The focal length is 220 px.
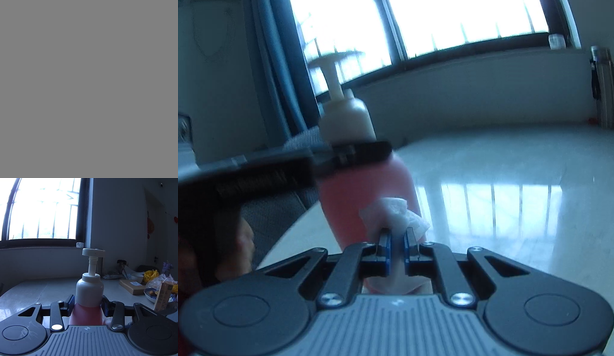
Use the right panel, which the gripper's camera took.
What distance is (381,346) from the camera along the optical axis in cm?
4.2

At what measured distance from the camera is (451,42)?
0.885 m

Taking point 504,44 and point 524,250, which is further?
point 504,44

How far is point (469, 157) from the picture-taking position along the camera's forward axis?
18.94 inches

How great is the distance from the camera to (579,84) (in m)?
0.483

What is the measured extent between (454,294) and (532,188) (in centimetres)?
29.2

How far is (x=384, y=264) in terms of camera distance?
3.50 inches

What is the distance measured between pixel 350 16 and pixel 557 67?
3.560ft

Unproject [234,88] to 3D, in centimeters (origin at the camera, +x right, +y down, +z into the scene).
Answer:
(-95.8, -53.4, 98.4)

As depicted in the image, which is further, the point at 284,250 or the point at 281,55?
the point at 281,55

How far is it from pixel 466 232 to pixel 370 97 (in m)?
0.981

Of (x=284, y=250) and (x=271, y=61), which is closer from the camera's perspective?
(x=284, y=250)

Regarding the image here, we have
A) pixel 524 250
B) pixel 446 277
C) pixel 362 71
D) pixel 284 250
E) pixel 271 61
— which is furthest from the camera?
pixel 362 71

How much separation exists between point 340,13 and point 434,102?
2.734ft

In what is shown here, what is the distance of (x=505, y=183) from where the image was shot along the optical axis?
12.91 inches

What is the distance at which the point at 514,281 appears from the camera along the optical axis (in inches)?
2.45

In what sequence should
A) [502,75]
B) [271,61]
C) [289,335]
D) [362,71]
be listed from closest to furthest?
[289,335]
[502,75]
[271,61]
[362,71]

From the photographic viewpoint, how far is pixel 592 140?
38.3 centimetres

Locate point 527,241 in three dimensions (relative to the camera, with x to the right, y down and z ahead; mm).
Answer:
(137, 65, 196)

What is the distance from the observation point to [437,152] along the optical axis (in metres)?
0.586

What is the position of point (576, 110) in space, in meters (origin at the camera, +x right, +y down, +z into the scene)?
(0.586, -0.226, 0.523)

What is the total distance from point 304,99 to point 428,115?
659 millimetres

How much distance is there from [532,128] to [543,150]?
9.39 inches
